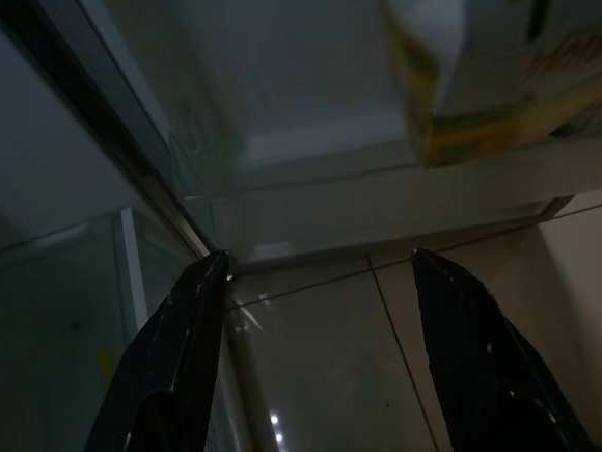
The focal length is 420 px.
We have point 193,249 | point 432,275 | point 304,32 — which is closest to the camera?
point 432,275

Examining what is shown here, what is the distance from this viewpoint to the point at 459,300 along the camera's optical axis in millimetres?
85

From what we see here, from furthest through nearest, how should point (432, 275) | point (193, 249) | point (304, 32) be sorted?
point (193, 249)
point (304, 32)
point (432, 275)

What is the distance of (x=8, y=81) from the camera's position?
0.242 meters

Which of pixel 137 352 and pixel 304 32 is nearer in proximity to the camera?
pixel 137 352

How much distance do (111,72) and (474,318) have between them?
0.235 m

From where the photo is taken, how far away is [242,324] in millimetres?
667

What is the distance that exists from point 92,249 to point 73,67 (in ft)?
0.578

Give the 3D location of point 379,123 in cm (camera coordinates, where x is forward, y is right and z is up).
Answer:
(34.6, 6.4, 8.4)

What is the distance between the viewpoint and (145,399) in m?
0.066

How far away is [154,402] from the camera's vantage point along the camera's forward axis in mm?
67

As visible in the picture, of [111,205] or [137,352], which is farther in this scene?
[111,205]

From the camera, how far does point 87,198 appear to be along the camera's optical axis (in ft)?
1.128

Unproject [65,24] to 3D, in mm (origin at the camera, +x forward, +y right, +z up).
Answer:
(216, -121, 104)

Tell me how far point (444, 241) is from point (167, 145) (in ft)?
1.749

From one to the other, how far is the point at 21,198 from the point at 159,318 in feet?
1.014

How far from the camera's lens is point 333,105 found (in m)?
0.334

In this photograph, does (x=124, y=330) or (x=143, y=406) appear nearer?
(x=143, y=406)

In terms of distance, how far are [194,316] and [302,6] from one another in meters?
0.236

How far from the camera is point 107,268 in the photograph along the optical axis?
0.373 metres

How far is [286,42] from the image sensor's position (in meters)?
0.280

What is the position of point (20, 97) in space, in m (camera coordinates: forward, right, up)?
(0.252, -0.170, 0.078)

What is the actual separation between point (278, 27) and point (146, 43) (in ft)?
0.274
